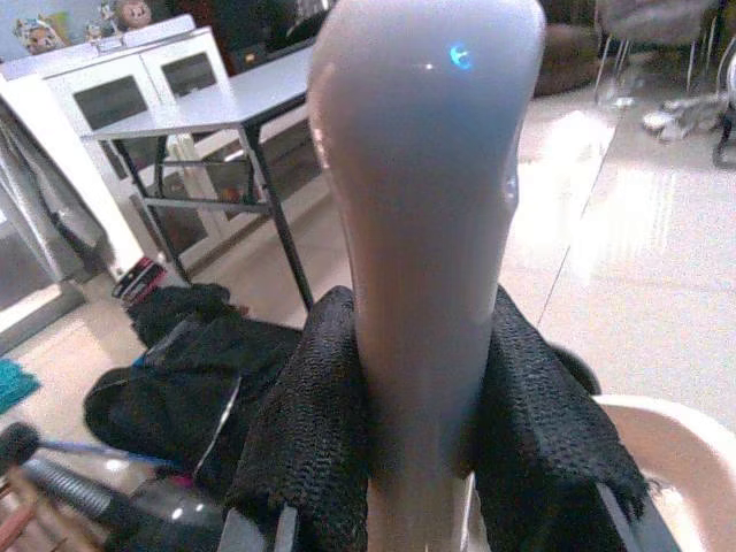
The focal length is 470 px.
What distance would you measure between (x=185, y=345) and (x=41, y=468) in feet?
1.336

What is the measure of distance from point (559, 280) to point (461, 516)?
1.304 meters

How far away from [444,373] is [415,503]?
0.094 feet

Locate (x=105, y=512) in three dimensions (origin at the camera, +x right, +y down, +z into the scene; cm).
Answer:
(-33.5, 29.2, 58.8)

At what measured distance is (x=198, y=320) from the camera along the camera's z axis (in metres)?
1.090

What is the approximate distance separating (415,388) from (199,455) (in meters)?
0.751

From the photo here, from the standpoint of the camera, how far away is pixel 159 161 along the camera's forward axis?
1.279m

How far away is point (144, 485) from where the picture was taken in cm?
68.1

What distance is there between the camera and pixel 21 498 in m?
0.540

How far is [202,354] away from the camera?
36.48 inches

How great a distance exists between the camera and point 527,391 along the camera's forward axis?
0.209 ft

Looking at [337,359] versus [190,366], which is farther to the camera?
[190,366]

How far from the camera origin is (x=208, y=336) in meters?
1.008

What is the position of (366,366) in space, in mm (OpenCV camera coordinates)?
(-1, 13, 67)

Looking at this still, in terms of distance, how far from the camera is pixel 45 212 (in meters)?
1.603

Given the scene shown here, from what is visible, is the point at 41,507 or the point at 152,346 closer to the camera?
the point at 41,507

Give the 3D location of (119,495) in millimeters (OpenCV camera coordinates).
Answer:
(-341, 290, 630)

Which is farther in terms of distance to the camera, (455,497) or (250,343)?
(250,343)

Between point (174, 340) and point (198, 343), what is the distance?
8.1 centimetres

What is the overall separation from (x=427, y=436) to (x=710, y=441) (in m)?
0.434

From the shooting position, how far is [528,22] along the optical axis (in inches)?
2.49

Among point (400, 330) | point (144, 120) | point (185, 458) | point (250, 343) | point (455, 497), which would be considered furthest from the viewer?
point (144, 120)

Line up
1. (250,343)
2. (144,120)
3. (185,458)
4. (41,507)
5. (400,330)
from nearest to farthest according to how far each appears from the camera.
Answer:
(400,330)
(41,507)
(185,458)
(250,343)
(144,120)
